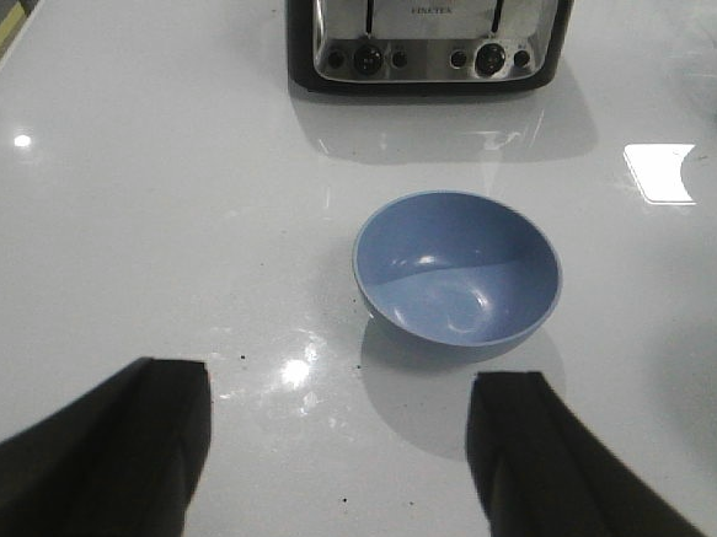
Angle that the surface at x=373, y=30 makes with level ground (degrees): 89
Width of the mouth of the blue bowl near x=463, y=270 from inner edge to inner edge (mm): 129
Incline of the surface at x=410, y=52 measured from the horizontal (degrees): 69
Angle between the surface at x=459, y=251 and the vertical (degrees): 41
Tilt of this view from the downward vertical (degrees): 41
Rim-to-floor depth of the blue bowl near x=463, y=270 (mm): 52
